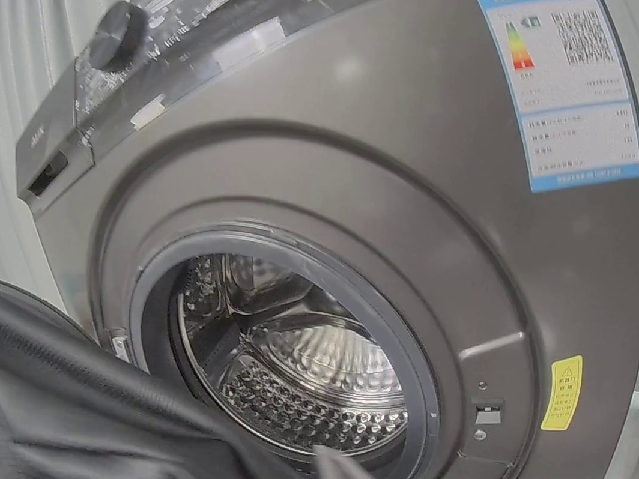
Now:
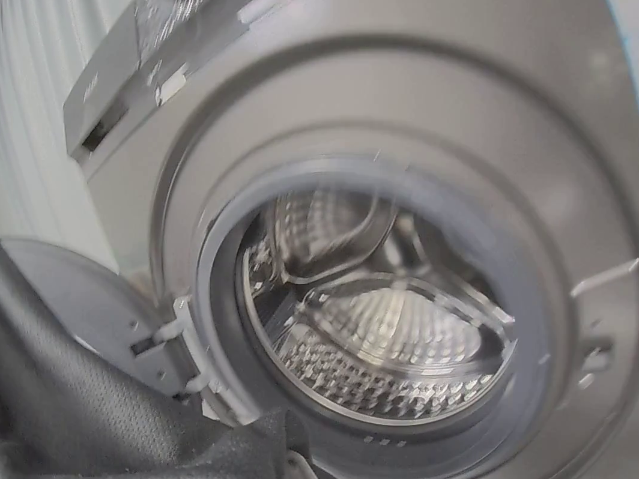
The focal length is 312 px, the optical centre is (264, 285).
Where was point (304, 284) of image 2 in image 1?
[249, 315]
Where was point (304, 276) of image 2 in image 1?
[248, 309]
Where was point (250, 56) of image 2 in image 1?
[166, 132]
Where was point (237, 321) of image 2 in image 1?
[173, 357]
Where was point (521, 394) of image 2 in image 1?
[418, 442]
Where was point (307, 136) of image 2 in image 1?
[216, 207]
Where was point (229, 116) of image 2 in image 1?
[152, 181]
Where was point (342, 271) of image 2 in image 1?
[283, 305]
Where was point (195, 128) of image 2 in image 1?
[124, 189]
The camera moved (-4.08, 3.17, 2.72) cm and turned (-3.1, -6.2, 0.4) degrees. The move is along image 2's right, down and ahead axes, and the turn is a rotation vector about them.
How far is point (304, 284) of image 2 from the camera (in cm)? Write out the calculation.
Same point in image 1: (249, 315)
Lens distortion: small
With the camera's turn undone = (249, 315) rotated by (3.1, 6.2, -0.4) degrees = (283, 298)
Disparity in x = 283 − 304 = -21 px
Pixels from centre = 283 − 264 = 19 px
Depth = (focal length × move right − pixels from centre × move ahead) ÷ disparity = (312 × (-4.08) − 19 × 2.72) ÷ (-21) = (-1272.96 − 51.68) ÷ (-21) = -1324.64 ÷ (-21) = 63.1 cm
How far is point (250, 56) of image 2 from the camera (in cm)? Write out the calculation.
Same point in image 1: (166, 132)
Lens distortion: too large to triangulate
Depth by eye ≈ 18.3 cm
